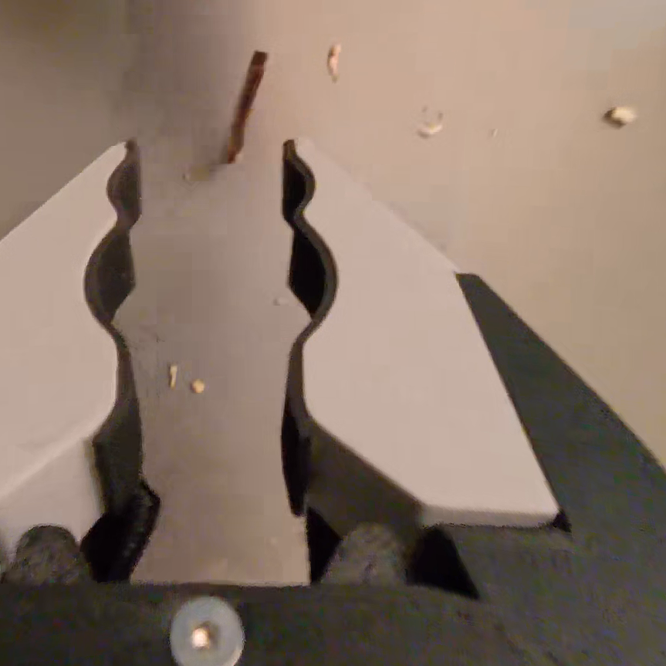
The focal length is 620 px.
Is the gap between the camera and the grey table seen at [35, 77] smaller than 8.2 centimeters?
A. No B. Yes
A
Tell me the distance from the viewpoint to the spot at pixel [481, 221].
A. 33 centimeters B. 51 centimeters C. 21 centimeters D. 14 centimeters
C
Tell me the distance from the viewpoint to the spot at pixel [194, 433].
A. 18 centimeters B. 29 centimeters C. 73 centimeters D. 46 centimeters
A
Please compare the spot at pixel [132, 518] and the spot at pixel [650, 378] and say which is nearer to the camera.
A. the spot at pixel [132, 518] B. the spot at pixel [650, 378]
A
